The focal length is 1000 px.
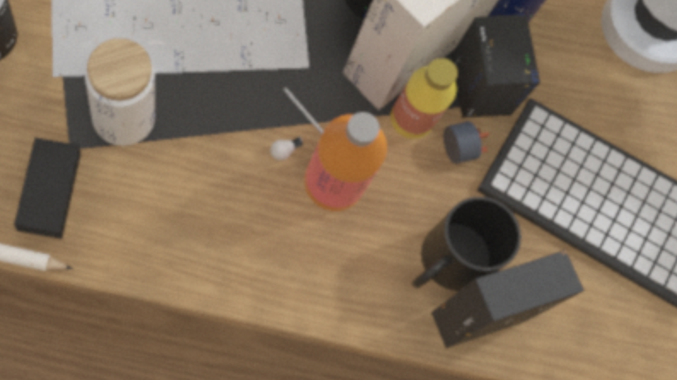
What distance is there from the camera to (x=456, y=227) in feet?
3.731

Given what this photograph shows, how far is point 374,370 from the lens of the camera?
1.943 metres

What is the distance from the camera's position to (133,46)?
3.255 ft

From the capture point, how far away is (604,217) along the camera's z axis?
3.792ft

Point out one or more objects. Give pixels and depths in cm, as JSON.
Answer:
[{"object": "marker", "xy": [23, 256], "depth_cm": 103.0}, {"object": "bottle", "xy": [425, 99], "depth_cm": 107.4}]

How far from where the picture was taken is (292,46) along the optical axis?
3.859 feet

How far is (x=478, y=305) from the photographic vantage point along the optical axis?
0.970 m

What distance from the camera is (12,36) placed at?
1094 mm

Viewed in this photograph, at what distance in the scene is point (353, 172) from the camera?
1009mm
